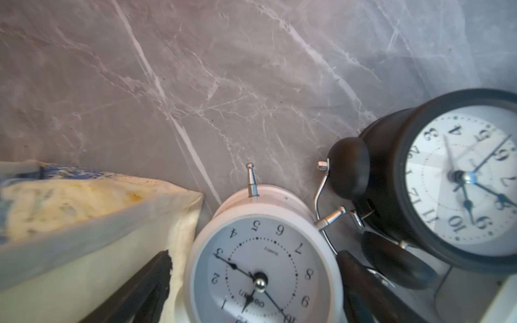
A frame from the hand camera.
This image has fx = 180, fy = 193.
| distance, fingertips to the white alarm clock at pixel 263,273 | 7 mm |
